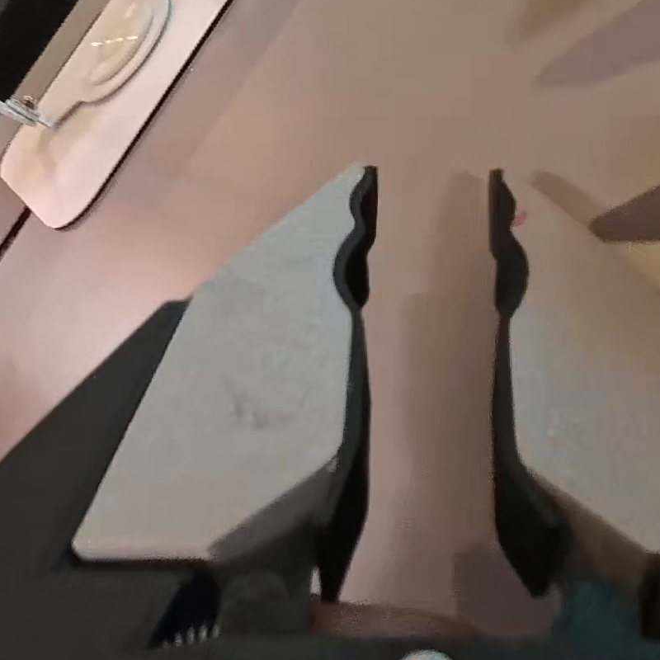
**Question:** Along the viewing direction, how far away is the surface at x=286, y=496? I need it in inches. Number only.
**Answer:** 2.9

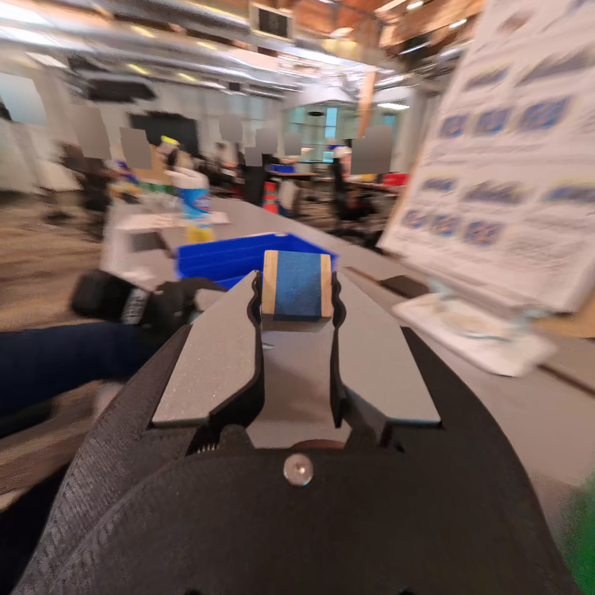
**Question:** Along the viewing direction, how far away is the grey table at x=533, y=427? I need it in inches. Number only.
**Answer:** 12.1

